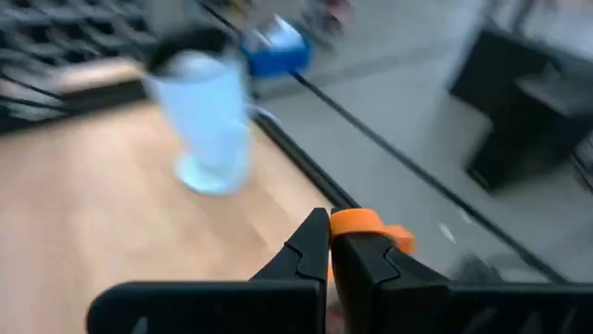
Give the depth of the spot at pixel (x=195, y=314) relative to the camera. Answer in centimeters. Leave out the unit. 3.6
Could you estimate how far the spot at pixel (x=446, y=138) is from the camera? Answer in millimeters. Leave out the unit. 1997
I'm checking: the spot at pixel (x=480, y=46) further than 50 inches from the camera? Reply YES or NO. YES
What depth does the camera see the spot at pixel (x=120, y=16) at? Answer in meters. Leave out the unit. 1.782
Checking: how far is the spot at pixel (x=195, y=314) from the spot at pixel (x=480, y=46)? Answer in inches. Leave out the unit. 104.7
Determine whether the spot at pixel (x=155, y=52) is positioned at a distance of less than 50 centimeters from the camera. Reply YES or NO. YES
